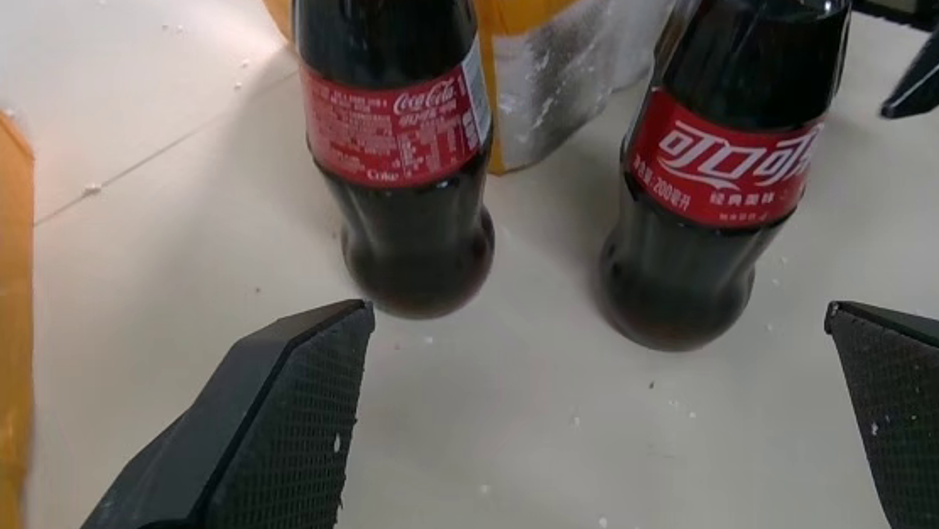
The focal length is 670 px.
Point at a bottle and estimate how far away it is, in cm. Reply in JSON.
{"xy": [384, 16], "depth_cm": 14.8}
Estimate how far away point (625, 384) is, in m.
0.23
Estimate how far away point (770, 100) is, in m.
0.16
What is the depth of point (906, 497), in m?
0.08
